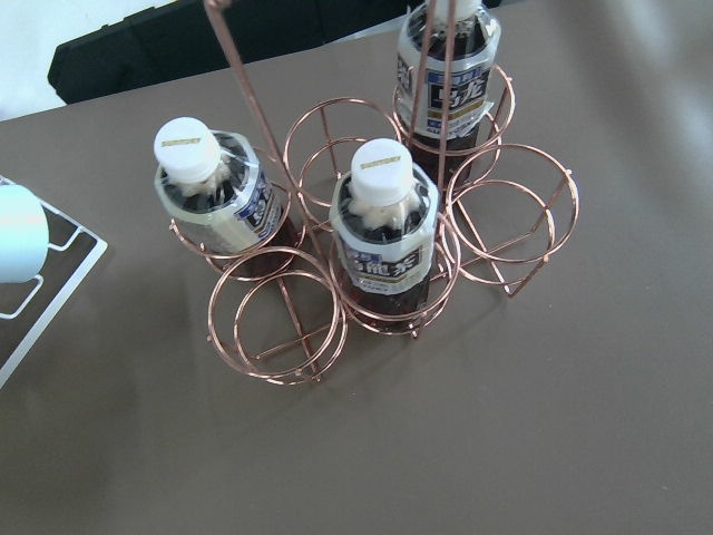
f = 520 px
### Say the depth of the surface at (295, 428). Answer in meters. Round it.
That's 0.44 m.

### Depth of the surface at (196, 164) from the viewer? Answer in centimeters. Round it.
28 cm from the camera.

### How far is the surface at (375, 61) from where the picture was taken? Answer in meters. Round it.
Roughly 0.51 m.

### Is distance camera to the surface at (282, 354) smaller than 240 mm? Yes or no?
no

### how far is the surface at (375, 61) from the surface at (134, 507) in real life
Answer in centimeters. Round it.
Best guess: 46 cm.

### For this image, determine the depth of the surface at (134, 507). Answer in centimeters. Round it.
Approximately 43 cm.

